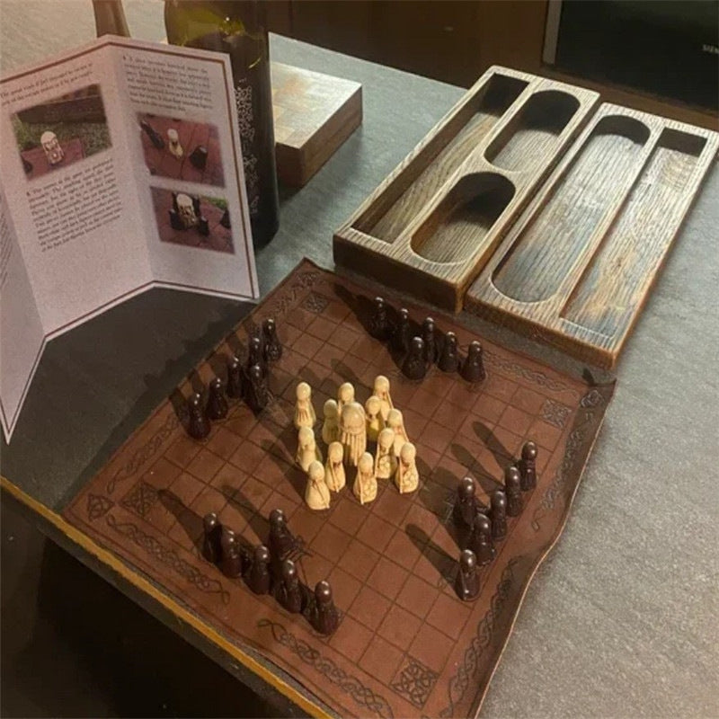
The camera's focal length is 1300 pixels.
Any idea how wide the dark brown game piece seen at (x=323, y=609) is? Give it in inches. The dark brown game piece seen at (x=323, y=609): about 0.6 in.
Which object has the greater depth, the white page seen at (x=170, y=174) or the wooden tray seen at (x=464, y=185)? The wooden tray is more distant.
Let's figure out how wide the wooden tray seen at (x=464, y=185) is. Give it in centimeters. It measures about 9.3 cm.
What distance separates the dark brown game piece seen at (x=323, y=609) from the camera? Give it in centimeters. Roughly 71.4 cm.
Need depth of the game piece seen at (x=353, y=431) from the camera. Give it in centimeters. Roughly 78.0 cm from the viewpoint.
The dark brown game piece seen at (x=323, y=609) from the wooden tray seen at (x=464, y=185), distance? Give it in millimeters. 401 mm
